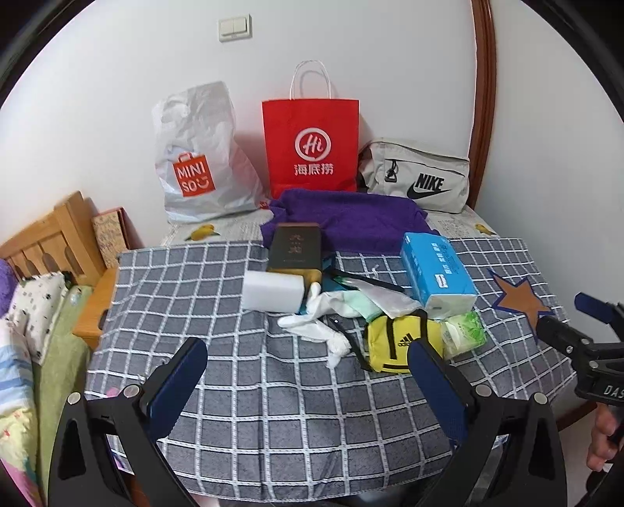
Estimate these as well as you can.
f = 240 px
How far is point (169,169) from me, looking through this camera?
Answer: 44.1 cm
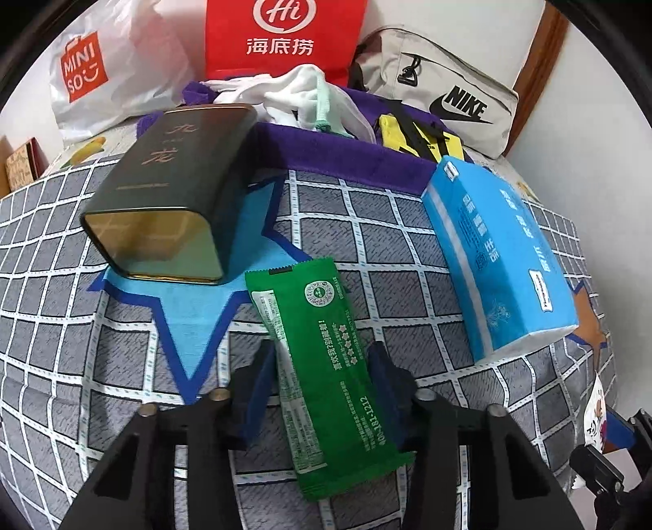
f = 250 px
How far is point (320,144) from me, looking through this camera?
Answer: 17.8 cm
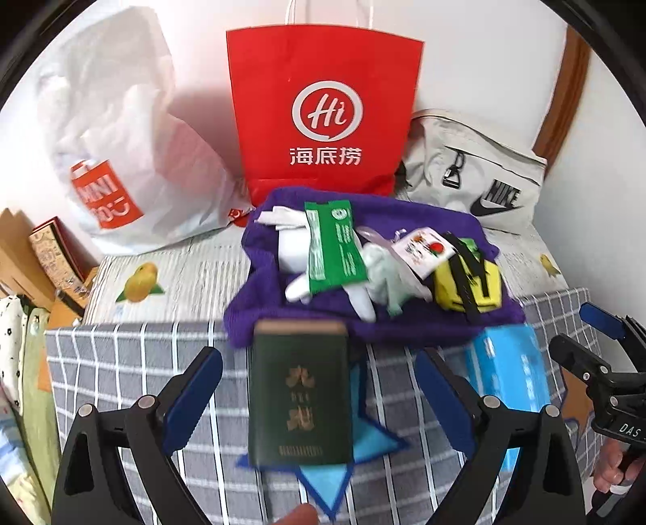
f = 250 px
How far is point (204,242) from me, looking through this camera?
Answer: 32.8 cm
